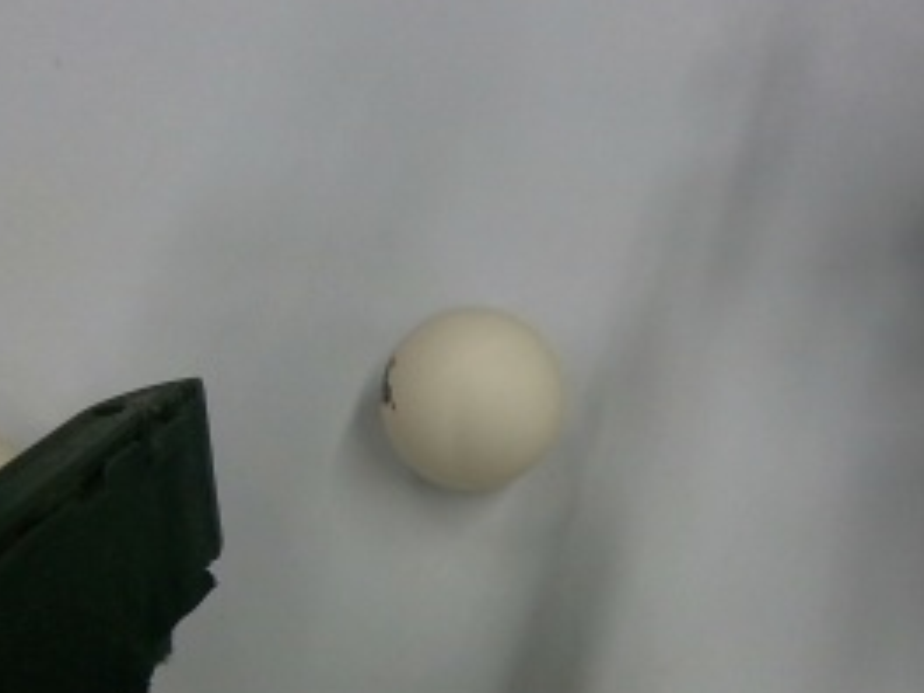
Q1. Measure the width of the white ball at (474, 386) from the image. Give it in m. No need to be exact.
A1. 0.04 meters

